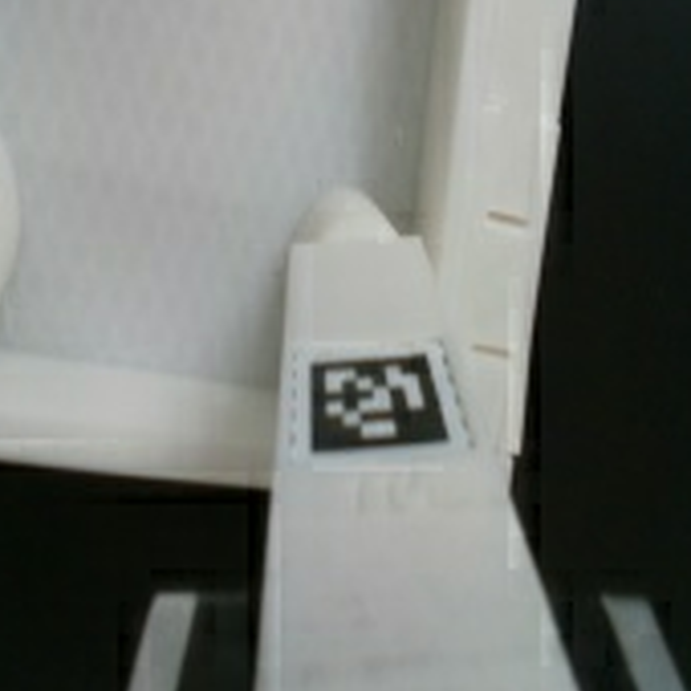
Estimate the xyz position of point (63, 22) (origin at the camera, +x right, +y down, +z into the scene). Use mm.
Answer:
(-72, -46, 163)

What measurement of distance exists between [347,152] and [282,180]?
0.062ft

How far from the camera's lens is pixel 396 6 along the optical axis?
0.175m

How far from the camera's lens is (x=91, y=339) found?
177mm

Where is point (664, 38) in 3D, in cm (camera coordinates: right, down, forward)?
(9.8, -5.3, 19.5)

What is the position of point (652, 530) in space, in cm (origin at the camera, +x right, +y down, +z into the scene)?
(10.7, 3.6, 22.5)

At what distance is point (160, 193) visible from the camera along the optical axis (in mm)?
174

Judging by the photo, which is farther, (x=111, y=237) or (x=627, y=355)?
(x=627, y=355)

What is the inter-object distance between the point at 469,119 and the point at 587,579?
11.3 centimetres

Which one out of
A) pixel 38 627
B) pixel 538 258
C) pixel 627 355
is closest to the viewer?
pixel 538 258

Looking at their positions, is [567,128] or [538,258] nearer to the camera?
[538,258]

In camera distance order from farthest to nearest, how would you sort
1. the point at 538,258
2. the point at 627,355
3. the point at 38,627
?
the point at 627,355 → the point at 38,627 → the point at 538,258

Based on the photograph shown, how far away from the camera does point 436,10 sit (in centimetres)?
17.7

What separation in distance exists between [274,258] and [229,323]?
0.016 metres

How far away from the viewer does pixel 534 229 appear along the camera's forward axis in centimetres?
16.5

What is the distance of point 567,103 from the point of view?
0.193m

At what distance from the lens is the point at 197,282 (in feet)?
0.587

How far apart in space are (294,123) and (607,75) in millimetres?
96

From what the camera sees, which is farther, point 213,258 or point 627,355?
point 627,355

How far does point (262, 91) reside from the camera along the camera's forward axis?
0.570ft

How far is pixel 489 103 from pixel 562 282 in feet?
0.195

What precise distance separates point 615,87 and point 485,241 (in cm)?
6.3

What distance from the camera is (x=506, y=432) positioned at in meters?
0.172
